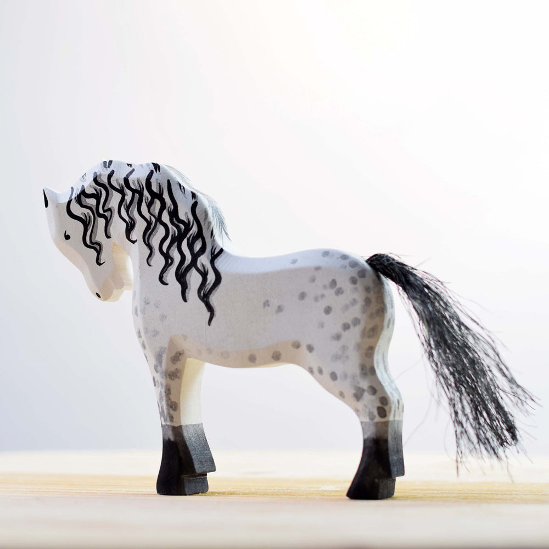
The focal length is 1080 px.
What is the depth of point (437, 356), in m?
0.36
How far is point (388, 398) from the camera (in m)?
0.36
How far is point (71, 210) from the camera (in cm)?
43.5
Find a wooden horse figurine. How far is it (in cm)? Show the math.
Location: (271, 321)
Edge pixels: (50, 223), (518, 437)
Size in the image = √((518 - 50)² + (437 - 223)²) = 515 px
Real size ≈ 18.2 cm
Distance = focal length × real size / size in the image = 1080 × 18.2 / 515 = 38.2 cm
